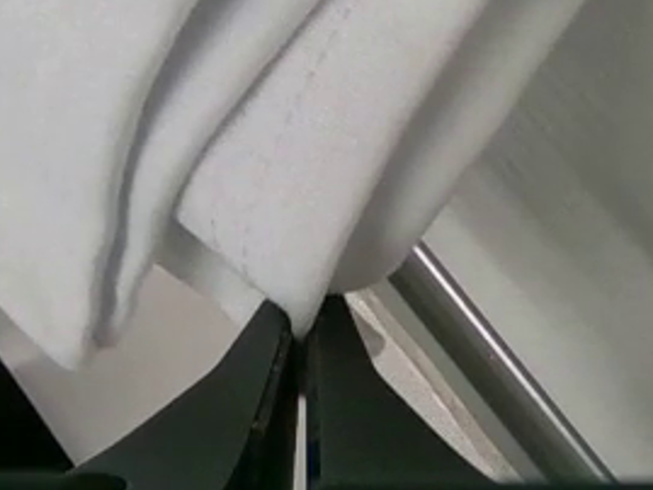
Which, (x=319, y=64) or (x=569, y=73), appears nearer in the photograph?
(x=319, y=64)

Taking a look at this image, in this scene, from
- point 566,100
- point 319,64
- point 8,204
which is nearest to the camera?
point 319,64

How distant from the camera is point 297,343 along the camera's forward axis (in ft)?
0.40

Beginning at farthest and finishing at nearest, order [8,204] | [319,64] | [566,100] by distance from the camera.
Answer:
[566,100] → [8,204] → [319,64]

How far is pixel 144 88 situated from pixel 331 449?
6.8 centimetres

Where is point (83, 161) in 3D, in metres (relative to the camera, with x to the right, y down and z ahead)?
(-0.036, -0.013, 0.144)

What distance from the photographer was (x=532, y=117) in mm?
191

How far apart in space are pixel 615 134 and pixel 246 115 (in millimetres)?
79

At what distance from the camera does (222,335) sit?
1.252 feet

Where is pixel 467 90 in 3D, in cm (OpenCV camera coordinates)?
(2.0, -2.2, 13.6)

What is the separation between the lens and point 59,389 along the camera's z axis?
70.3 centimetres

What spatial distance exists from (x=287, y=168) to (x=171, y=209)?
0.074 feet

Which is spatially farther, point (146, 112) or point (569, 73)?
point (569, 73)

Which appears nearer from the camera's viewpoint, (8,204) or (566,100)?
(8,204)

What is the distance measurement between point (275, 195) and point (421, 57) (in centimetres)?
2.7

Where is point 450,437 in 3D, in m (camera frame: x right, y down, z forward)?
(0.036, 0.056, 0.278)

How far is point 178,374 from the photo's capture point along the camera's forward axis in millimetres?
458

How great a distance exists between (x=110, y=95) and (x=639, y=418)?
0.14 meters

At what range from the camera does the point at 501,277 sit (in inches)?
8.89

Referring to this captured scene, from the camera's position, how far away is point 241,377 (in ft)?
0.34

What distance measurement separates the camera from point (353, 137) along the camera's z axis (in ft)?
0.41

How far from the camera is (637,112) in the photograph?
16.9 centimetres

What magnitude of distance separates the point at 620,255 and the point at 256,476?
0.13m
